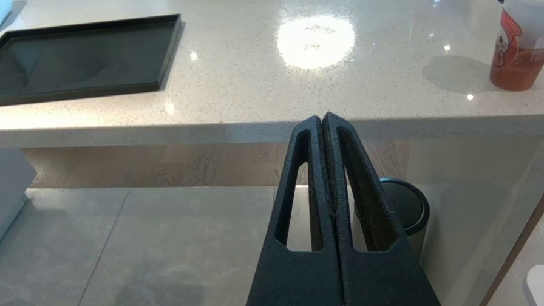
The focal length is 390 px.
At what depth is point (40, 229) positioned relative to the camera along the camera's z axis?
1481 millimetres

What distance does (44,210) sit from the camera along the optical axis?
154.7cm

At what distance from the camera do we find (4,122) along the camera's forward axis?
1.905 ft

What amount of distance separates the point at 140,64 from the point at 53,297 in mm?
994

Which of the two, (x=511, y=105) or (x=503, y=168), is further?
(x=503, y=168)

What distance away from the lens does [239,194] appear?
1503 mm

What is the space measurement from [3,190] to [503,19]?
156.5cm

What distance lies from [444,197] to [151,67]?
751mm

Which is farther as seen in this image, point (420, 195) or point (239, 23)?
point (420, 195)

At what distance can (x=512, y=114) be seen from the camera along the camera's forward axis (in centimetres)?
49.9

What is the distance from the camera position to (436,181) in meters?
1.033

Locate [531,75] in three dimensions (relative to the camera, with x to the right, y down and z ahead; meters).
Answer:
(0.354, -0.106, 0.514)

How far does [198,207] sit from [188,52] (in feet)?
2.928

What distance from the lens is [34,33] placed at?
2.538 ft

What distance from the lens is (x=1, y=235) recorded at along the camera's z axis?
4.822ft

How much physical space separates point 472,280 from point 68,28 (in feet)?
3.159

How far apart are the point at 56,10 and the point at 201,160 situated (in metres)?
0.862

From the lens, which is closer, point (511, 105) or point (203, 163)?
point (511, 105)

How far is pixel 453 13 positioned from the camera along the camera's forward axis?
0.704 meters

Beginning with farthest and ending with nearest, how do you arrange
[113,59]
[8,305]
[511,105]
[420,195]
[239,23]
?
[8,305] → [420,195] → [239,23] → [113,59] → [511,105]

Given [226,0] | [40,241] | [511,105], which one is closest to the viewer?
[511,105]

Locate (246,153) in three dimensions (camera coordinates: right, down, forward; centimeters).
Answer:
(-11.0, 0.3, 165.5)

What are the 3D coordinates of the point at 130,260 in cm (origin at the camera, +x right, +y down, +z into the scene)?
(-48.2, 36.6, 134.8)
